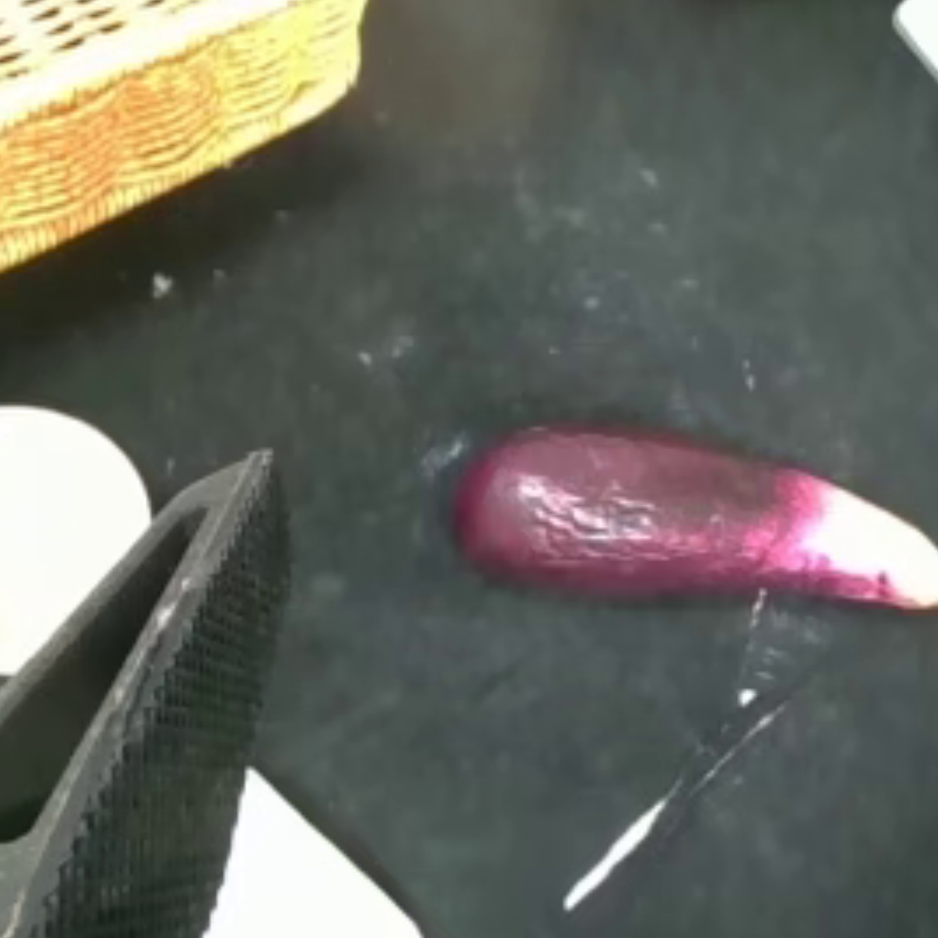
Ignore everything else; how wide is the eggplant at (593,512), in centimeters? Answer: ~3.9 centimeters
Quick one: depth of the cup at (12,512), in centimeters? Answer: ~25.9 centimeters
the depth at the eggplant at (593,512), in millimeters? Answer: ~295 millimeters
